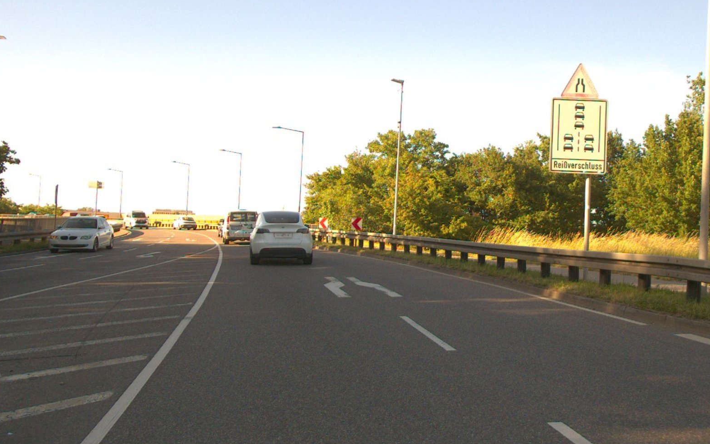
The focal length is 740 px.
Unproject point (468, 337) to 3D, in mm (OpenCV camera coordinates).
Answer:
(1451, 1401, 9376)

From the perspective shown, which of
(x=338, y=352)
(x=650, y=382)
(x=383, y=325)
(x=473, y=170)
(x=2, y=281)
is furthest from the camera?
(x=473, y=170)

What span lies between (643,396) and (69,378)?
519 centimetres

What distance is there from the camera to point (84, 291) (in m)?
15.0

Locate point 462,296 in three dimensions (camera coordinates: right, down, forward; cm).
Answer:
(208, 138, 1422)

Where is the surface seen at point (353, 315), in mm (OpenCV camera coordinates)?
(-14, 1389, 11516)

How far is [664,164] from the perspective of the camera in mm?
55379

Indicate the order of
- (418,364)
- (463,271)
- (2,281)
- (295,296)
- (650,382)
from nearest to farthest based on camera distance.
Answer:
1. (650,382)
2. (418,364)
3. (295,296)
4. (2,281)
5. (463,271)

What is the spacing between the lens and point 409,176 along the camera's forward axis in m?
49.5

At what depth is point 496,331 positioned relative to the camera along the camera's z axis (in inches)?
385

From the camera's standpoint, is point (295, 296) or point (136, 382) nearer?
point (136, 382)

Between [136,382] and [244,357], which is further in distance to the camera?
[244,357]

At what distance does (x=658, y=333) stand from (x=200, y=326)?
6195 mm

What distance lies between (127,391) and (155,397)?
1.41 ft

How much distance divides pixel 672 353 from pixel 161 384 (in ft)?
17.9

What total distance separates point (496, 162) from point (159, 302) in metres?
47.0

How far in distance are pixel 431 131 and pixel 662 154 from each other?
18802 mm

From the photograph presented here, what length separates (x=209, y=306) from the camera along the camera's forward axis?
12591 millimetres

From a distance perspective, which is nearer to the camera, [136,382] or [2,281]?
[136,382]

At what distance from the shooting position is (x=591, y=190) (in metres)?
65.7

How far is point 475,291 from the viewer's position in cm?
1513

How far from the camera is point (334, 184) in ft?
201

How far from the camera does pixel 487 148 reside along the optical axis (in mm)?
58340
